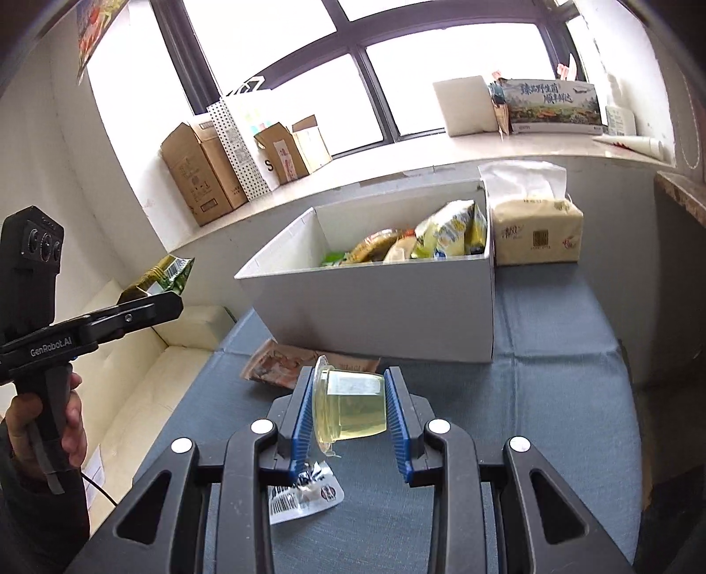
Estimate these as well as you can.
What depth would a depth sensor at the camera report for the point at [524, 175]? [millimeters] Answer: Around 276 mm.
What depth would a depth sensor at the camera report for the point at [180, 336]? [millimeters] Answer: Around 1018 mm.
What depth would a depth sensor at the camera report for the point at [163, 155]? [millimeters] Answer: Around 740 mm.
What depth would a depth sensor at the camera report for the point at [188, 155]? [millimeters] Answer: Around 719 mm.
